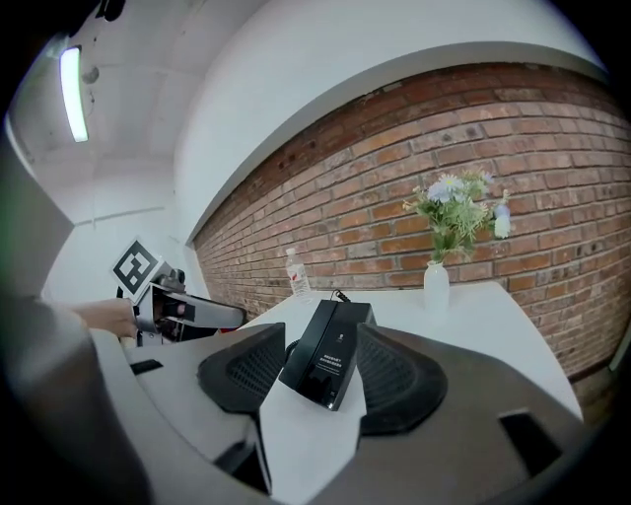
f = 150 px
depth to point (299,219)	66.7 centimeters.
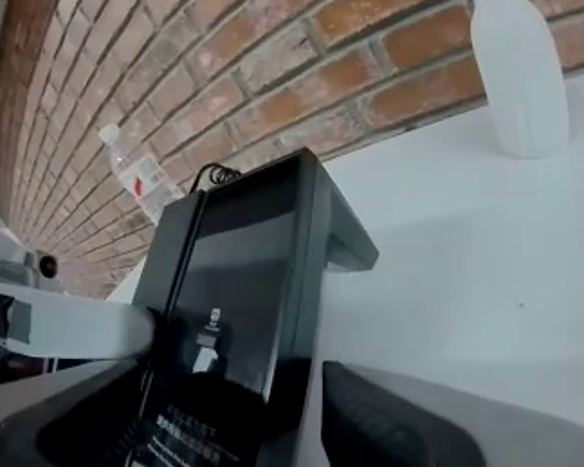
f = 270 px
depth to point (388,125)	34.4 centimeters.
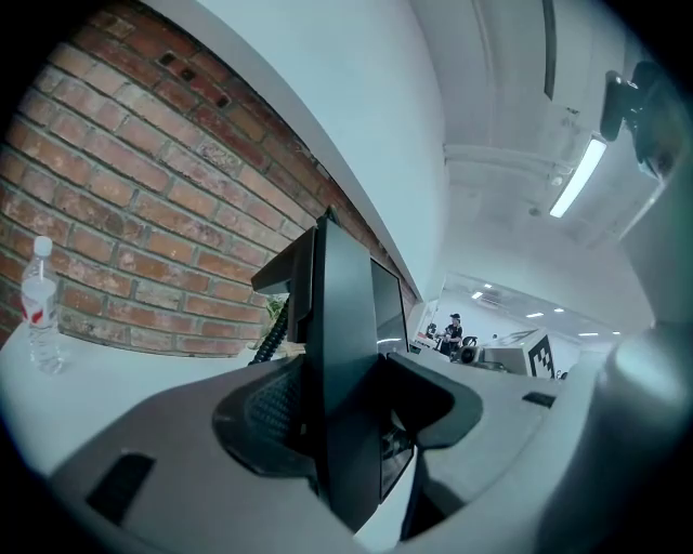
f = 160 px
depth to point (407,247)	104.8 centimeters.
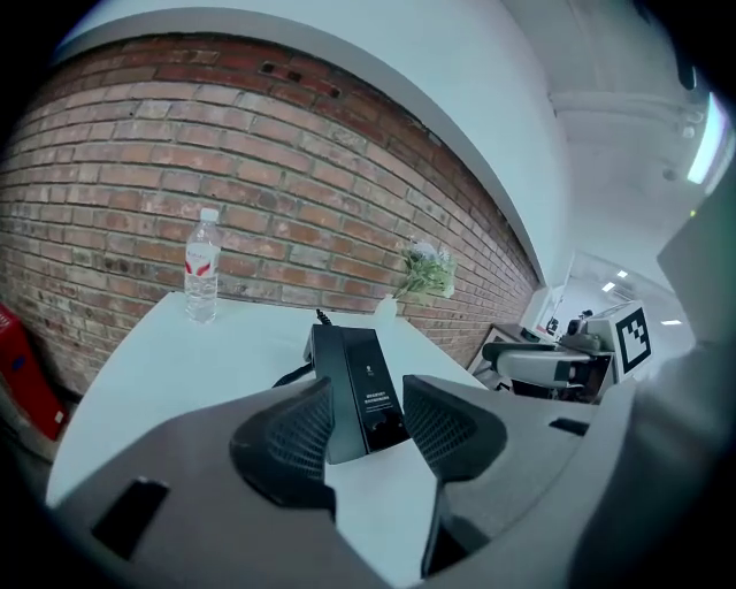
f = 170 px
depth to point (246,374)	23.9 centimeters.
